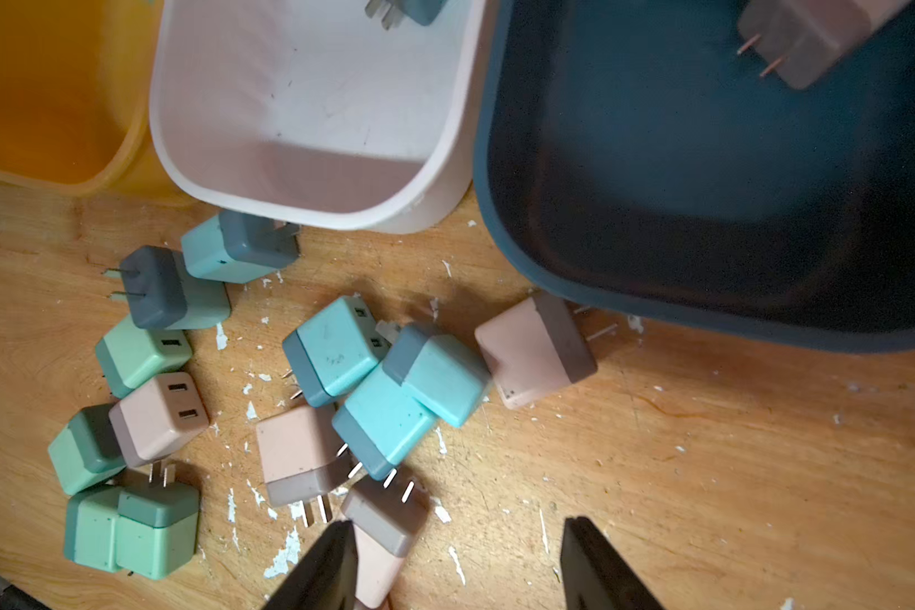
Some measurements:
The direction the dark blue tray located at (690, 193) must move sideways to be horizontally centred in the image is left.
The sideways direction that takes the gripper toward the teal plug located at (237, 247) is left.
